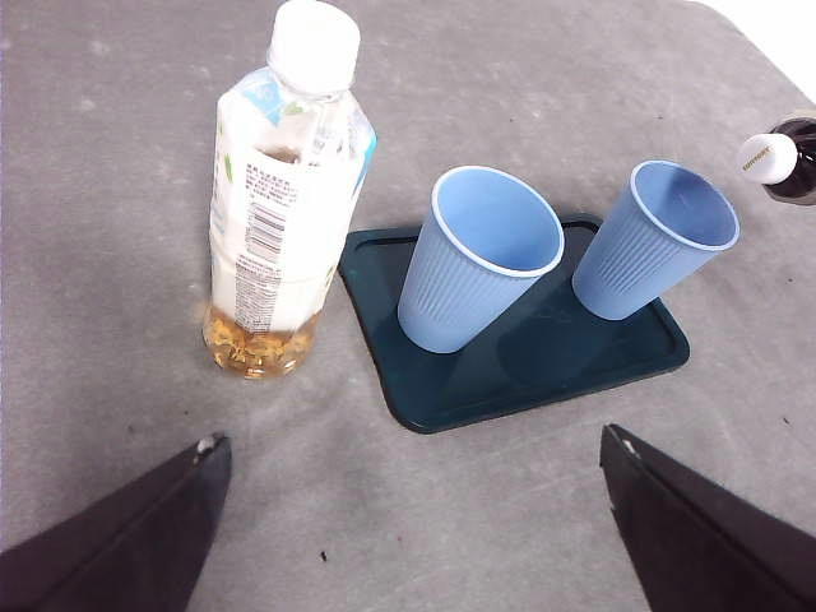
how far forward must the claw go to be level with the tray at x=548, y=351
0.283 meters
How far ahead of the fingertips is the bottle at x=296, y=140, measured along the gripper's pointing direction?
0.125 meters
Horizontal alignment with the tray requires moving which way, left or right?
Right
